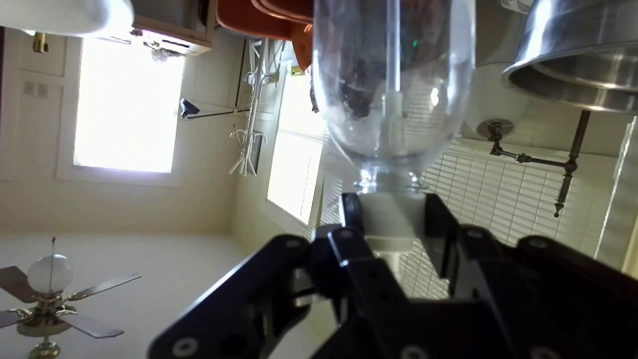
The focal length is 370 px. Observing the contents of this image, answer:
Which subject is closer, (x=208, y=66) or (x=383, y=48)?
(x=383, y=48)

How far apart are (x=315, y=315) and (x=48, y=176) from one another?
2878 millimetres

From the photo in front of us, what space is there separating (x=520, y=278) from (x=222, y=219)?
176.72 inches

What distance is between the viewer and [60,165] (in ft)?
11.584

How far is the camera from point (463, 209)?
5.377 ft

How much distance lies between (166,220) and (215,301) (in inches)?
171.28

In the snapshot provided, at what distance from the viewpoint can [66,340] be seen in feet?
7.125

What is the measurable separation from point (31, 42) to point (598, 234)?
425.1 cm

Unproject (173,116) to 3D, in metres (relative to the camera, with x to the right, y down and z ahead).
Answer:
(-1.584, -0.686, 3.895)

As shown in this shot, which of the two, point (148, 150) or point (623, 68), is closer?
point (623, 68)

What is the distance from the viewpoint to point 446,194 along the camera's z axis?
172.0cm

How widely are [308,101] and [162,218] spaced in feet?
7.306

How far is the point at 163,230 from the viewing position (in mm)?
4084

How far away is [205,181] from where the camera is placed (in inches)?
165.19

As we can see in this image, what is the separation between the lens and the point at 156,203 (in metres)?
3.997

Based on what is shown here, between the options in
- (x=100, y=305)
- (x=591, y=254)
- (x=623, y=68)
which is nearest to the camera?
(x=623, y=68)

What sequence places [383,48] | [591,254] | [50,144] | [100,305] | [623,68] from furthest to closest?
[50,144] > [100,305] > [591,254] > [623,68] > [383,48]

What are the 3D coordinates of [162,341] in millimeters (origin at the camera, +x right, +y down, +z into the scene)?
(-36, 36, 81)

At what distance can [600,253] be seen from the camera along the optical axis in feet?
1.477

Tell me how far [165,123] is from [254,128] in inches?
37.56

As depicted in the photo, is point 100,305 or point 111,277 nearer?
point 100,305

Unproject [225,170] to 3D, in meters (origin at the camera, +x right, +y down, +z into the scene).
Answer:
(-1.133, -0.122, 4.273)

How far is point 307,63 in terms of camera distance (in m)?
2.705
